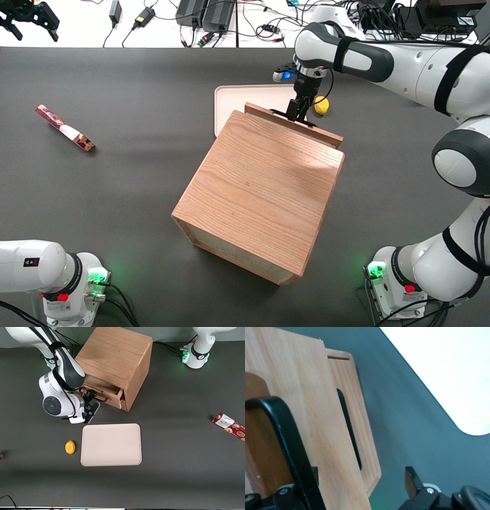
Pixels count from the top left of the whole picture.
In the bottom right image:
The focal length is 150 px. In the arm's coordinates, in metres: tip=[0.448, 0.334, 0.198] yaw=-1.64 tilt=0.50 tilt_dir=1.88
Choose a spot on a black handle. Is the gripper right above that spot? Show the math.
Black handle: at (287, 441)
Going straight down, the gripper lands at: (408, 415)
Error right in the picture ≈ -0.019 m
Error up in the picture ≈ 0.055 m (measured parallel to the ground, though from here the point appears below the landing spot)
Picture right, in the arm's axes = (cos(yaw), sin(yaw)) = (cos(-1.64), sin(-1.64)) = (-0.069, -0.998)
Picture up, in the arm's axes = (-sin(yaw), cos(yaw)) = (0.998, -0.069)
Move = error right × picture right + error up × picture up = -0.019 × (-0.069, -0.998) + 0.055 × (0.998, -0.069) = (0.056, 0.015) m
New position = tip + move = (0.448, 0.334) + (0.056, 0.015) = (0.504, 0.349) m
Distance to move = √(0.056² + 0.015²) = 0.058 m
Lined up (within 0.02 m)? 0.058 ≥ 0.02, so no
